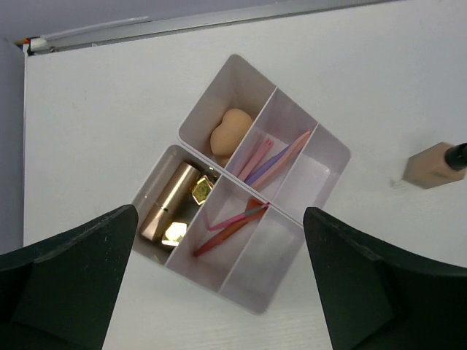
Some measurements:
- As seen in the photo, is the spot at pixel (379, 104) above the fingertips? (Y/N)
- Y.
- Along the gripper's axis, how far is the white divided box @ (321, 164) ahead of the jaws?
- 0.161 metres in the pointing direction.
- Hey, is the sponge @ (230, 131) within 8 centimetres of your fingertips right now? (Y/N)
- N
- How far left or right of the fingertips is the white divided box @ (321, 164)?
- 0.118 metres to the right to line up with the white divided box @ (321, 164).
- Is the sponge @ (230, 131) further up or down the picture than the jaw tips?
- In the picture, the sponge @ (230, 131) appears further up.
